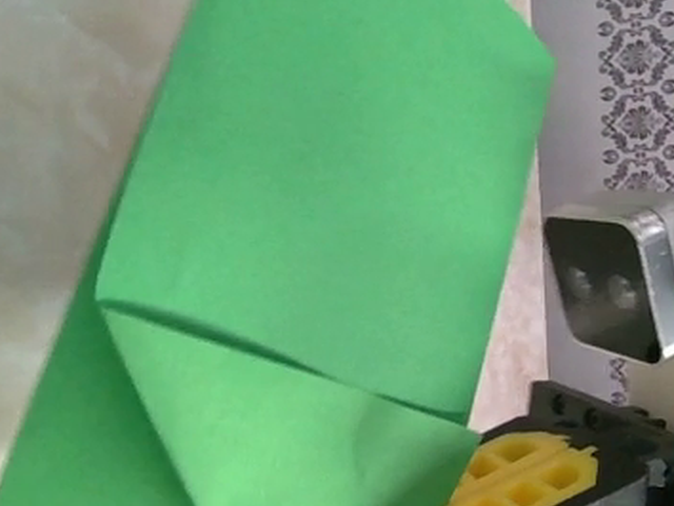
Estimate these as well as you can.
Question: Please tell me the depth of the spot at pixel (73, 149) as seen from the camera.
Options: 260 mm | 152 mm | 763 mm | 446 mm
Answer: 260 mm

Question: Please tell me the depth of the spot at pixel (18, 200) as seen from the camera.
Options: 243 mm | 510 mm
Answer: 243 mm

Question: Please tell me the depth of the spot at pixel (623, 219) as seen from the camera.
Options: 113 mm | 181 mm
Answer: 181 mm

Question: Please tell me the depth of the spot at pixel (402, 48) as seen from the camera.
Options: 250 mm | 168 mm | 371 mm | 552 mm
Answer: 168 mm

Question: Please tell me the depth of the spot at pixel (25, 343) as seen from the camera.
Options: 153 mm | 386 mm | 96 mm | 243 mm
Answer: 243 mm

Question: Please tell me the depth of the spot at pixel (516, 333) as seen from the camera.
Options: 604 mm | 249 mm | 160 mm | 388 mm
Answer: 604 mm

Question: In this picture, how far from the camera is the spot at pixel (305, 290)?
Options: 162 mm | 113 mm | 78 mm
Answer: 162 mm

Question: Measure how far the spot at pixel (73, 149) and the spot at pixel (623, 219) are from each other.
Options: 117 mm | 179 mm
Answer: 179 mm

